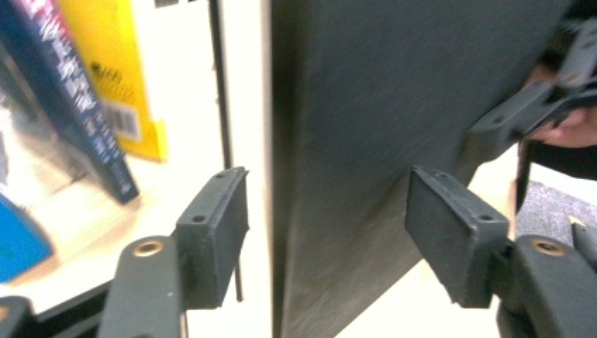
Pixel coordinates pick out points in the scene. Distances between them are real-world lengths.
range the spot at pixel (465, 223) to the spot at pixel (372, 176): 0.04 meters.
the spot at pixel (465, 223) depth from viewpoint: 0.07 meters.
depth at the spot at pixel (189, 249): 0.07 meters.
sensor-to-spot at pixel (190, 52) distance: 0.43 meters.
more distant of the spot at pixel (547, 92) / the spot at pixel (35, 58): The spot at pixel (35, 58).
